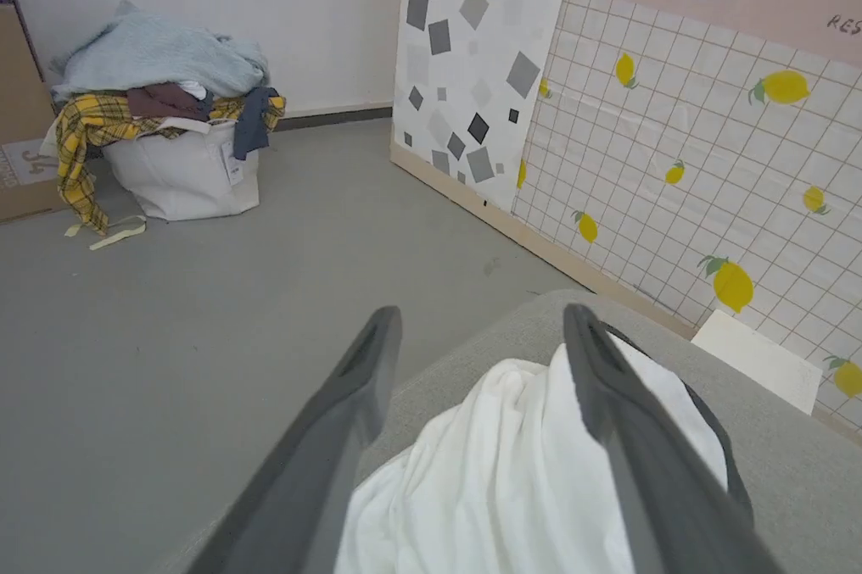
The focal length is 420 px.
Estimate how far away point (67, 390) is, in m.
0.69
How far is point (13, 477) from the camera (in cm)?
57.4
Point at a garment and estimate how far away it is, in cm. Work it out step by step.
Location: (146, 52)
Endpoints: (71, 51), (258, 48)
Span in pixels = √((258 − 71)² + (51 − 48)²) = 187 px
Real span ≈ 41.1 cm
Distance = focal length × real span ÷ span in pixels = 420 × 41.1 ÷ 187 = 92.3 cm
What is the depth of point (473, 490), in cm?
23.0
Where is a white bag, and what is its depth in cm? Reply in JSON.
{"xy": [183, 175], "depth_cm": 99.9}
